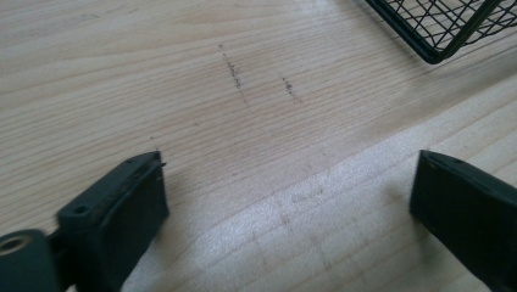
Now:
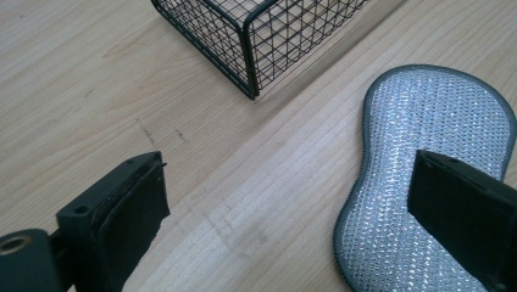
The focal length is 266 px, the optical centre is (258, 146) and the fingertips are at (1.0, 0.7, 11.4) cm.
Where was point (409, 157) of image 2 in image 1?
out of view
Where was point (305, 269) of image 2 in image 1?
out of view
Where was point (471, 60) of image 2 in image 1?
out of view
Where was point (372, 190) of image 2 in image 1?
out of view
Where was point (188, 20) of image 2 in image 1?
out of view
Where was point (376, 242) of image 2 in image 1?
out of view
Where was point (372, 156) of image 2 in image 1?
out of view
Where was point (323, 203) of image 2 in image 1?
out of view
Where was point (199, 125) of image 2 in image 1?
[323, 81]
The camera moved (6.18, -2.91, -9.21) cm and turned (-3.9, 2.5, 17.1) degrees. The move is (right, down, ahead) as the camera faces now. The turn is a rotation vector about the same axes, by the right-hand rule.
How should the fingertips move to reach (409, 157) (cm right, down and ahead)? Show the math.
Same point in image 1: out of view, so can't triangulate
Depth ≈ 17.5 cm
Right of the camera = (x - centre x) · depth / focal length = (409 - 258) · 17.5 / 266 = 9.9 cm
Down from the camera = (y - centre y) · depth / focal length = (157 - 146) · 17.5 / 266 = 0.7 cm
From the fingertips = (right, down, depth) - fingertips = (9.9, 0.7, 17.5) - (1.0, 0.7, 11.4) = (8.9, 0.0, 6.1) cm
Is that point where the fingertips would close? no
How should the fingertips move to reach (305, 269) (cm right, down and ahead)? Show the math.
Same point in image 1: out of view, so can't triangulate
Depth ≈ 17.0 cm
Right of the camera = (x - centre x) · depth / focal length = (305 - 258) · 17.0 / 266 = 3.0 cm
Down from the camera = (y - centre y) · depth / focal length = (269 - 146) · 17.0 / 266 = 7.9 cm
From the fingertips = (right, down, depth) - fingertips = (3.0, 7.9, 17.0) - (1.0, 0.7, 11.4) = (2.0, 7.2, 5.6) cm
Is that point where the fingertips would close? no
